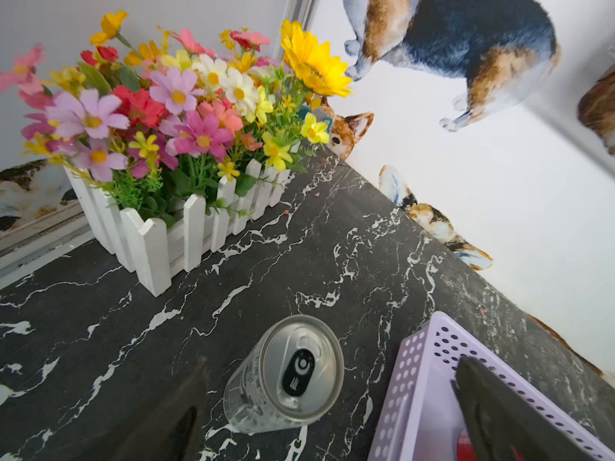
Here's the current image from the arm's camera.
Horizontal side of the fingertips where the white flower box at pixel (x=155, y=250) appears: left
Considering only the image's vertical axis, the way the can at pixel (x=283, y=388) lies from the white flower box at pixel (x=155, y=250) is down.
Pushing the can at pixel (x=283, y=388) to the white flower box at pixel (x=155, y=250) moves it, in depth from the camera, farther
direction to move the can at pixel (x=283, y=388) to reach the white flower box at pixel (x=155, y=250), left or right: left
